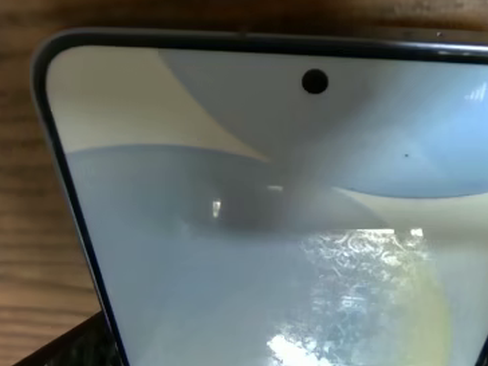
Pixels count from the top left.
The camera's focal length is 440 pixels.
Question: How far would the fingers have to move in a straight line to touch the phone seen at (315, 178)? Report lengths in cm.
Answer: 4.4

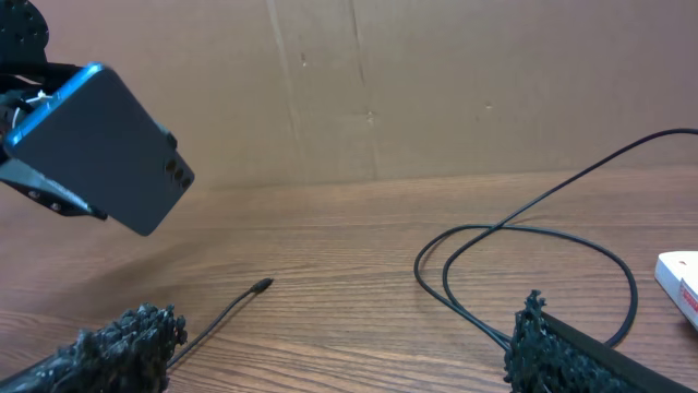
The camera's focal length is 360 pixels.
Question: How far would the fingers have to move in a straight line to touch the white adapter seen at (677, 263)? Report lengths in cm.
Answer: 36.2

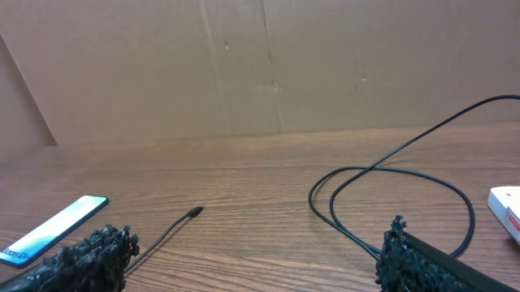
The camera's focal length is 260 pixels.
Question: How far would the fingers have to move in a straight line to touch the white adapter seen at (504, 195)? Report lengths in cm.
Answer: 36.1

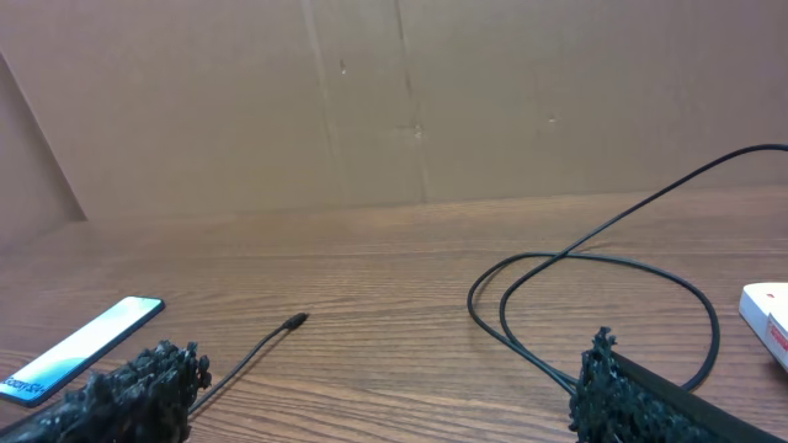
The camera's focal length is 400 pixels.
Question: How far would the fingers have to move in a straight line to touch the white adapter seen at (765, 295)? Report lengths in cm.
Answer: 36.3

